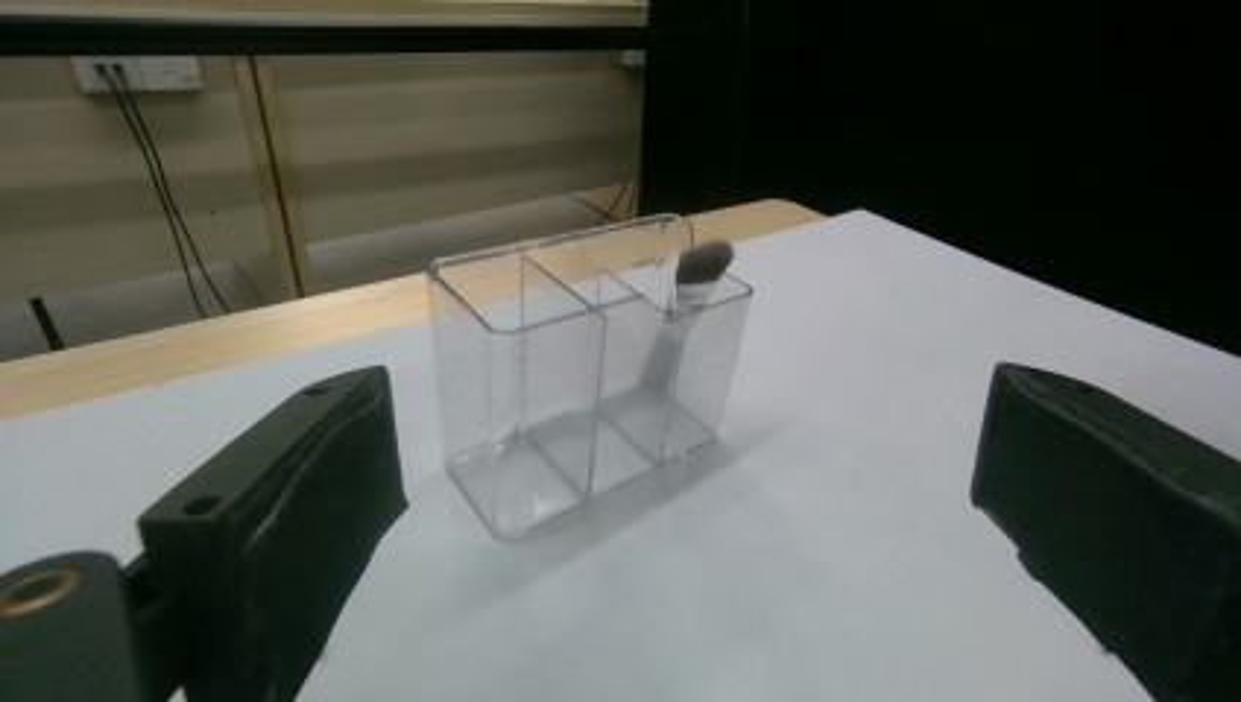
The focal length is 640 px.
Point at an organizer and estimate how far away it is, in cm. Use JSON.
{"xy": [583, 372], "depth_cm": 23.4}
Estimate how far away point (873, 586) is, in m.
0.255
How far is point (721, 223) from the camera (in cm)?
63.3
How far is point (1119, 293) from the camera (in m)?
0.864
